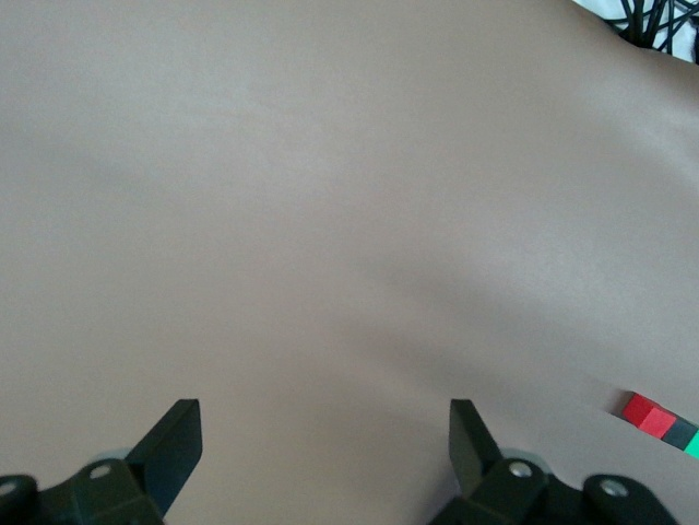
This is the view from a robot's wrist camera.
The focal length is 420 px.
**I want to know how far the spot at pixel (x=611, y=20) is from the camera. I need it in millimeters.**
about 487 millimeters

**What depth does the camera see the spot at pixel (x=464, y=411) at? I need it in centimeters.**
about 13.8 centimeters

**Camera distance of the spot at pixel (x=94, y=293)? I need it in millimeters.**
about 526 millimeters

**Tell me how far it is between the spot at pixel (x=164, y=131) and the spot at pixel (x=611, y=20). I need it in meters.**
about 0.535 meters

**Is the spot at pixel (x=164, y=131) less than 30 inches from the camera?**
yes

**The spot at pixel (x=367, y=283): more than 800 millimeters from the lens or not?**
no

